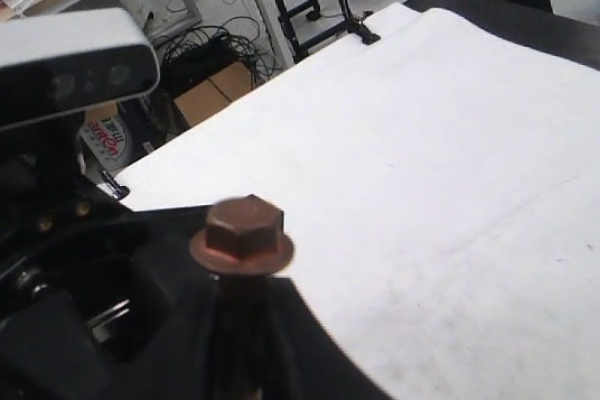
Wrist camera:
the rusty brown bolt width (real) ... 17 millimetres
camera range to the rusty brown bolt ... 98 millimetres
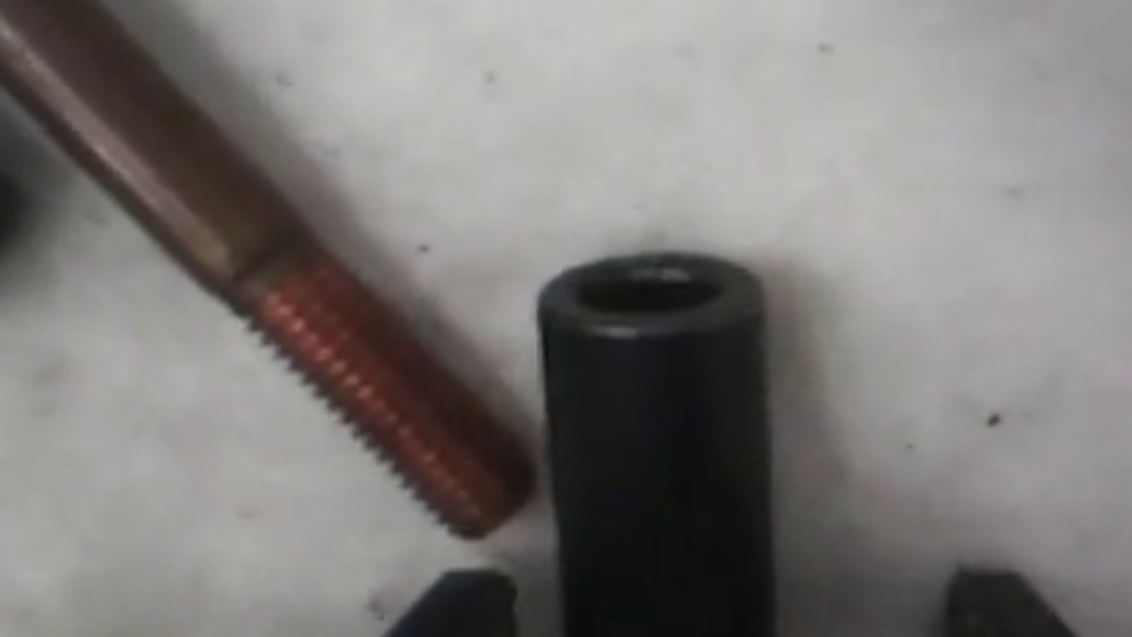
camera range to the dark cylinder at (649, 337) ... 102 millimetres
